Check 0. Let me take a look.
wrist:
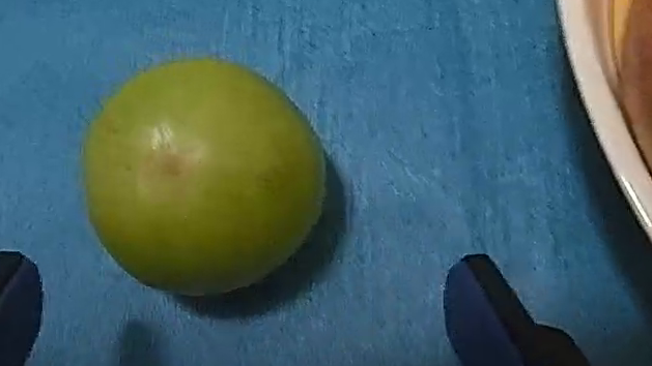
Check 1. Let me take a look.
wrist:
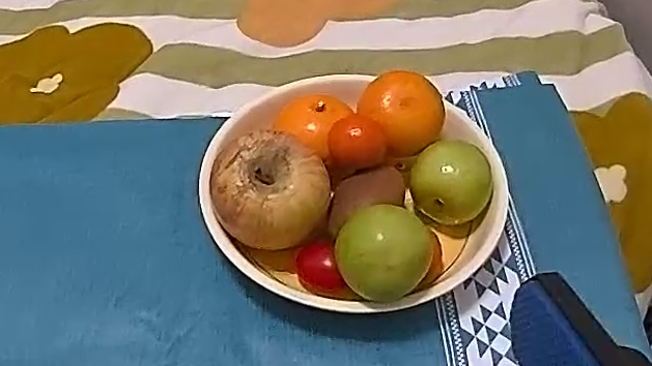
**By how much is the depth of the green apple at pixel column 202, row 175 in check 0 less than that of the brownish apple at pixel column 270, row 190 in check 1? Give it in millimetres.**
243 mm

